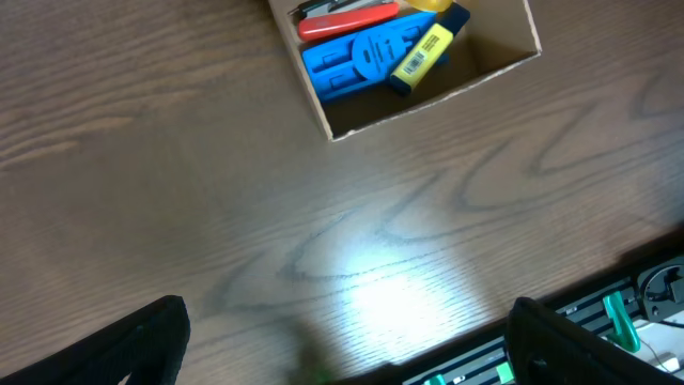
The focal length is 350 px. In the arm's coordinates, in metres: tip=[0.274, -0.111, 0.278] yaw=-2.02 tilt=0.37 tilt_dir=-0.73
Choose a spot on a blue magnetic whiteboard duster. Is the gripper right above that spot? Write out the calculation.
Blue magnetic whiteboard duster: at (353, 62)
Where the gripper would land: (316, 195)
Gap right in the picture ≈ 0.035 m
Gap up in the picture ≈ 0.135 m
Picture right, in the arm's axes = (cos(yaw), sin(yaw)) = (cos(-2.02), sin(-2.02)) = (-0.434, -0.901)
Picture up, in the arm's axes = (-sin(yaw), cos(yaw)) = (0.901, -0.434)
Move = gap right × picture right + gap up × picture up = 0.035 × (-0.434, -0.901) + 0.135 × (0.901, -0.434) = (0.106, -0.090) m
New position = tip + move = (0.274, -0.111) + (0.106, -0.090) = (0.380, -0.201) m
Length of the move = √(0.106² + (-0.090)²) = 0.139 m
Lined up (within 0.02 m)? 0.139 ≥ 0.02, so no
